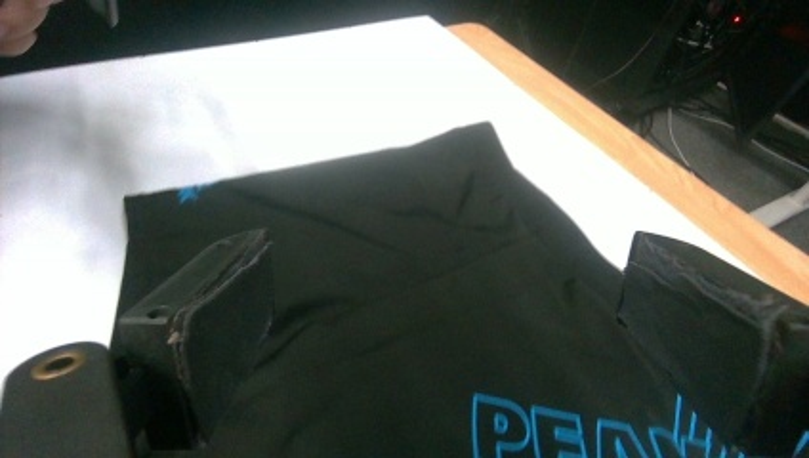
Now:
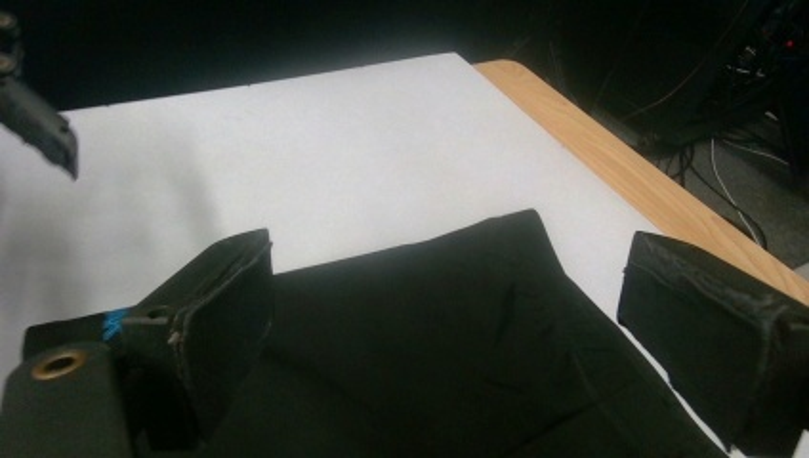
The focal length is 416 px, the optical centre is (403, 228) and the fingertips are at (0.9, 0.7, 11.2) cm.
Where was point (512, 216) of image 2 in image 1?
[472, 127]
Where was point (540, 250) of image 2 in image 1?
[495, 153]
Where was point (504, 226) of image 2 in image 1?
[466, 134]
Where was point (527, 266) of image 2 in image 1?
[484, 162]
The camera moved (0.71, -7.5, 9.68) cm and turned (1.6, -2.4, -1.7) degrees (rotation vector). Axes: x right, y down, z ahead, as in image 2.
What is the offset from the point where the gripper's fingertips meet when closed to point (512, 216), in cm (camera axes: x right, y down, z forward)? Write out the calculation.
Match in image 1: (472, 127)
Lens distortion: small
With the camera's turn undone = (472, 127) rotated by (-1.6, 2.4, 1.7) degrees = (492, 141)
Shift in y = 141 − 216 = -75 px
Pixels from centre = 141 − 228 = -87 px
Depth = (focal length × move down − pixels from centre × move ahead) ÷ shift = (416 × (-7.5) − (-87) × 9.68) ÷ (-75) = (-3120 − (-842.16)) ÷ (-75) = -2277.84 ÷ (-75) = 30.4 cm
Right of the camera = (x − centre x) × depth ÷ focal length = (512 − 403) × 30.4 ÷ 416 = 8.0 cm
Down from the camera = (y − centre y) × depth ÷ focal length = (216 − 228) × 30.4 ÷ 416 = -0.9 cm
Offset = (right, down, depth) − fingertips = (8.0, -0.9, 30.4) − (0.9, 0.7, 11.2) = (7.1, -1.6, 19.2) cm
Between the fingers? no
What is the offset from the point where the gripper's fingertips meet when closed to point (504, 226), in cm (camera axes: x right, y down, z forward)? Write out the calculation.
Match in image 1: (466, 134)
Lens distortion: small
With the camera's turn undone = (466, 134) rotated by (-1.6, 2.4, 1.7) degrees = (486, 148)
Shift in y = 148 − 226 = -78 px
Pixels from centre = 148 − 228 = -80 px
Depth = (focal length × move down − pixels from centre × move ahead) ÷ shift = (416 × (-7.5) − (-80) × 9.68) ÷ (-78) = (-3120 − (-774.4)) ÷ (-78) = -2345.6 ÷ (-78) = 30.1 cm
Right of the camera = (x − centre x) × depth ÷ focal length = (504 − 403) × 30.1 ÷ 416 = 7.3 cm
Down from the camera = (y − centre y) × depth ÷ focal length = (226 − 228) × 30.1 ÷ 416 = -0.1 cm
Offset = (right, down, depth) − fingertips = (7.3, -0.1, 30.1) − (0.9, 0.7, 11.2) = (6.4, -0.8, 18.9) cm
Between the fingers? no
